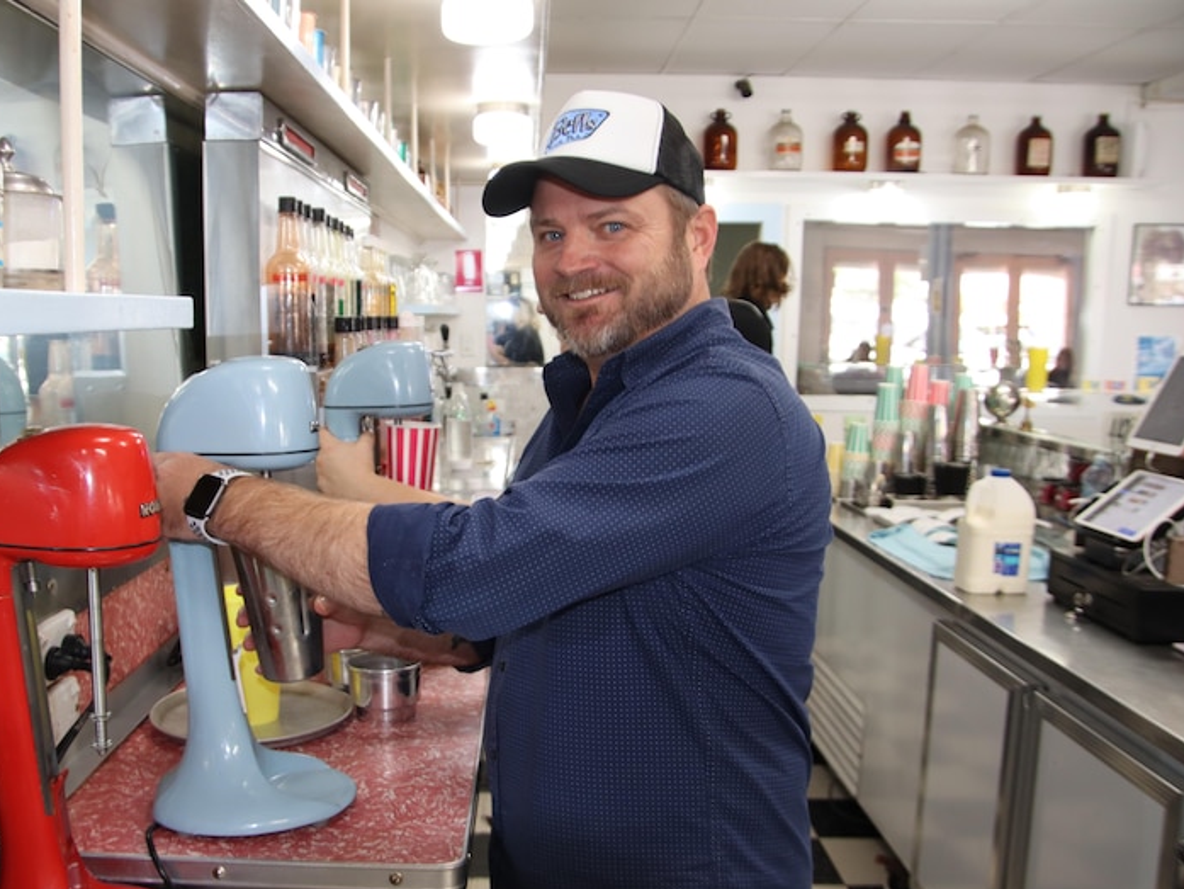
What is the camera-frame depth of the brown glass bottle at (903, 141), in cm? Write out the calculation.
Opposite edges: (905, 110), (902, 172)
Physical size across the line of sight ≈ 35.4 cm
Apparent size = √((905 − 902)² + (172 − 110)²) = 62 px
Focal length ≈ 1060 px
Depth = focal length × physical size ÷ apparent size = 1060 × 35.4 ÷ 62 = 605.2 cm
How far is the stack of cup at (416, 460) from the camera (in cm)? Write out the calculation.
Opposite edges: (419, 421), (420, 490)
Physical size across the line of sight ≈ 13.4 cm
Apparent size = √((420 − 419)² + (490 − 421)²) = 69 px
Depth = focal length × physical size ÷ apparent size = 1060 × 13.4 ÷ 69 = 205.9 cm
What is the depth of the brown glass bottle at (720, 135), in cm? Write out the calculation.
Opposite edges: (720, 108), (719, 170)
Physical size across the line of sight ≈ 35.8 cm
Apparent size = √((720 − 719)² + (170 − 108)²) = 62 px
Depth = focal length × physical size ÷ apparent size = 1060 × 35.8 ÷ 62 = 612.1 cm
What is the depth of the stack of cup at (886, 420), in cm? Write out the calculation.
Opposite edges: (890, 381), (881, 469)
Physical size across the line of sight ≈ 33.8 cm
Apparent size = √((890 − 881)² + (469 − 381)²) = 88 px
Depth = focal length × physical size ÷ apparent size = 1060 × 33.8 ÷ 88 = 407.1 cm
